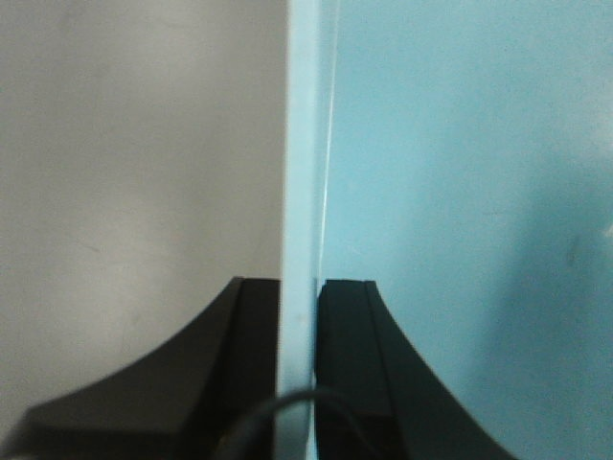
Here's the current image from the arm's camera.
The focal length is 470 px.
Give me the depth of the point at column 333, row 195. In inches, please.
9.8in

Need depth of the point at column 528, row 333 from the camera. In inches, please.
8.1in

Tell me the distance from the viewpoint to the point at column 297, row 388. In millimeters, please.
79mm

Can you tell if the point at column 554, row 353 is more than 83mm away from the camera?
yes

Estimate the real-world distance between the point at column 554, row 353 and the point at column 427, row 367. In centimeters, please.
15.0cm

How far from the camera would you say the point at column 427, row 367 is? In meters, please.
0.084m

